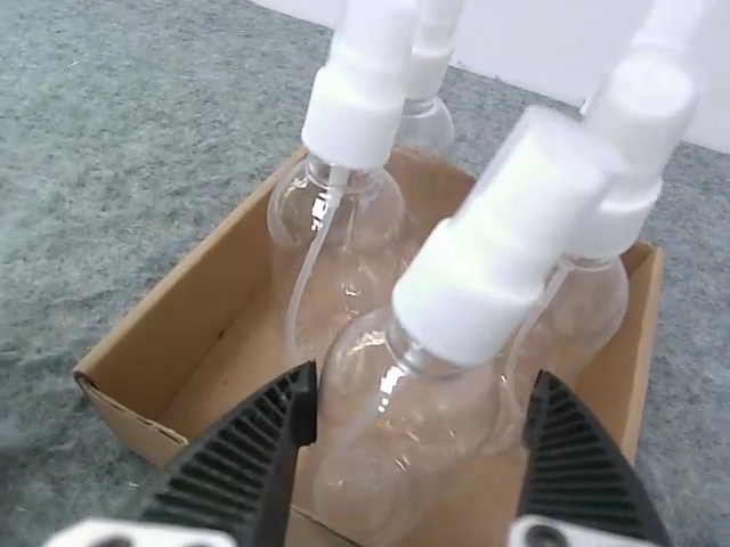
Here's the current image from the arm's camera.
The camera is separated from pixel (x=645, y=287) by 19.4 centimeters.
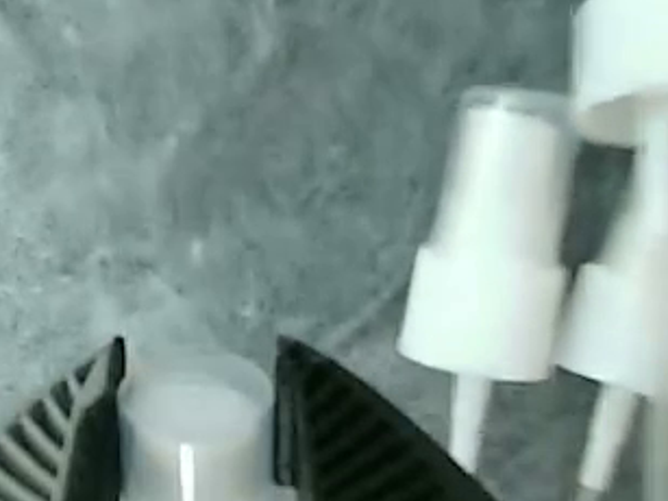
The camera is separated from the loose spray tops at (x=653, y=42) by 12.9 centimeters.
